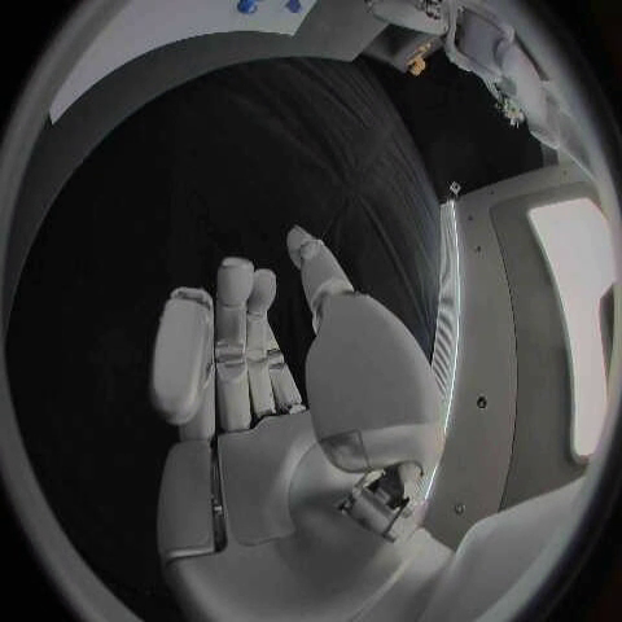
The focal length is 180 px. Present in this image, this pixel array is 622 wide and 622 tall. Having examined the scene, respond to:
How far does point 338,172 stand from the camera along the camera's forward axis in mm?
861

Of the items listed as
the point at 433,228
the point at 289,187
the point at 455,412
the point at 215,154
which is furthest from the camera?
the point at 433,228

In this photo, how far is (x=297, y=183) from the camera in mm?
726

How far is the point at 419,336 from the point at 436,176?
2089 mm

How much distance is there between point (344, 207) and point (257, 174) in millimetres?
476

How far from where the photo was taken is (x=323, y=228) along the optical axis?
799mm

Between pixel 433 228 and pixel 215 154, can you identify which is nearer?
pixel 215 154

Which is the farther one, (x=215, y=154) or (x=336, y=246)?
(x=336, y=246)

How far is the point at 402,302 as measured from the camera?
1161 millimetres

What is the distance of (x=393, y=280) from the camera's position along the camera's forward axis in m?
1.099

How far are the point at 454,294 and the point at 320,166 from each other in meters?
1.828

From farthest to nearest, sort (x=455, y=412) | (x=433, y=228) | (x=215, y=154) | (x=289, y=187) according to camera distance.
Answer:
(x=433, y=228) → (x=455, y=412) → (x=289, y=187) → (x=215, y=154)

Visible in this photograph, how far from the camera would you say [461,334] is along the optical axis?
1373 mm

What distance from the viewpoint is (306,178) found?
0.752m

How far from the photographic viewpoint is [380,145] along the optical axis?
1126mm

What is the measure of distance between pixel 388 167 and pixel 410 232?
18.66 inches

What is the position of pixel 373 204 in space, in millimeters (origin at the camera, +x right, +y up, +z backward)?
(440, 558, -1017)

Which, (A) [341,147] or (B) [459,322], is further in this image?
(B) [459,322]

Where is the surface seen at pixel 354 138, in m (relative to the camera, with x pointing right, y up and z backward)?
(0.328, 0.945, -0.951)

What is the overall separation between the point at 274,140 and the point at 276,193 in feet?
0.767

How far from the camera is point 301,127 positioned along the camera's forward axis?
0.732m

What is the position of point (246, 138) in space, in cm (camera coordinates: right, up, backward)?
(-25.5, 59.4, -58.9)

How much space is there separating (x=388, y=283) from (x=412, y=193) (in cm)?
99.1
